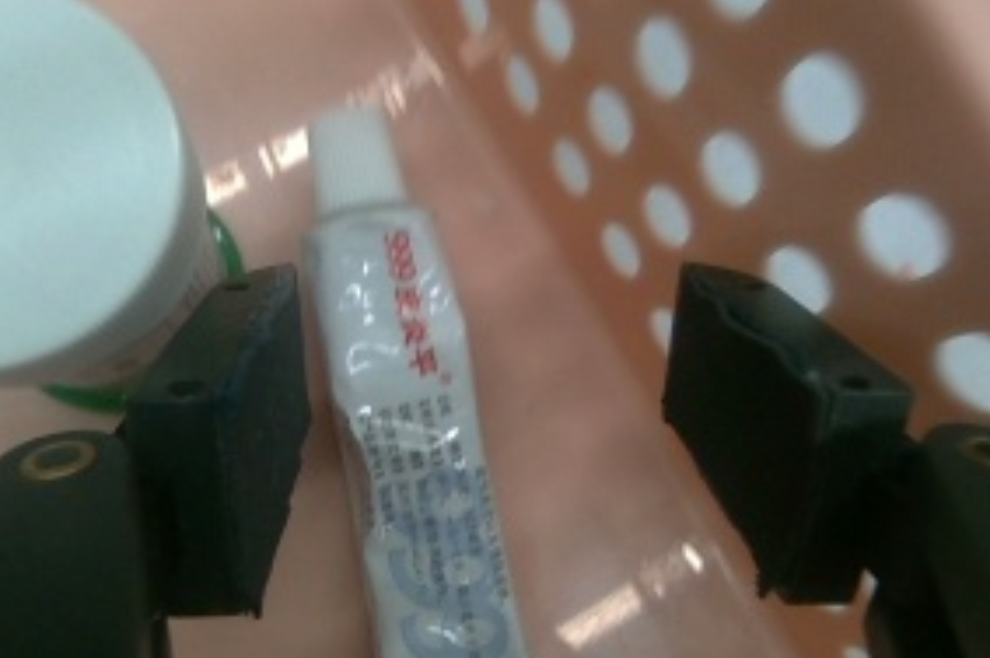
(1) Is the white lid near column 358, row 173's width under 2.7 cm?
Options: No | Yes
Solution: Yes
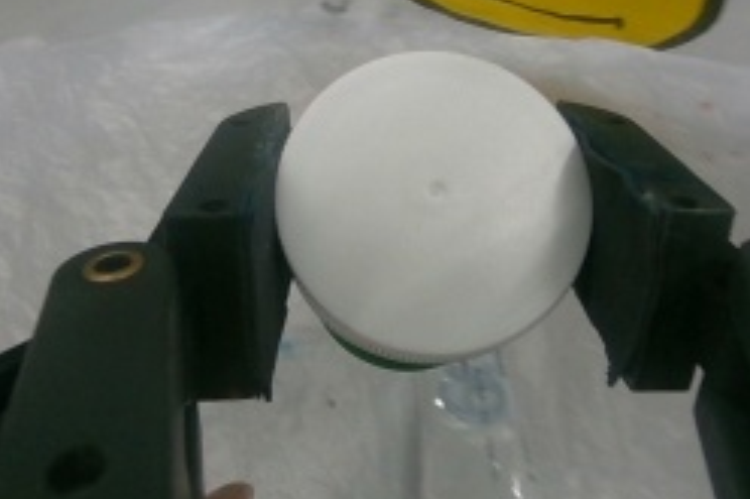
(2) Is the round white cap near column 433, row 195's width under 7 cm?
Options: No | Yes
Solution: Yes
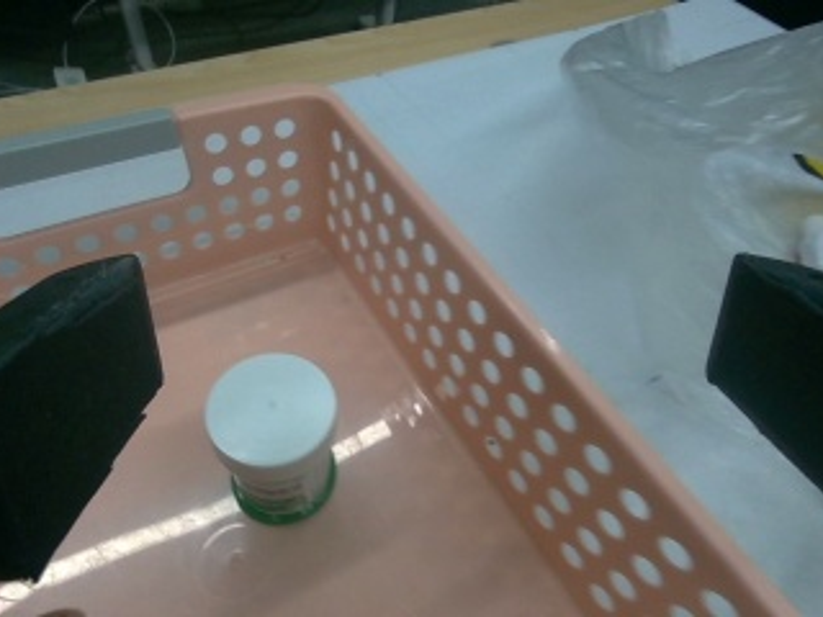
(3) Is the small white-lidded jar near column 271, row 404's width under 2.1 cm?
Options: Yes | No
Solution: No
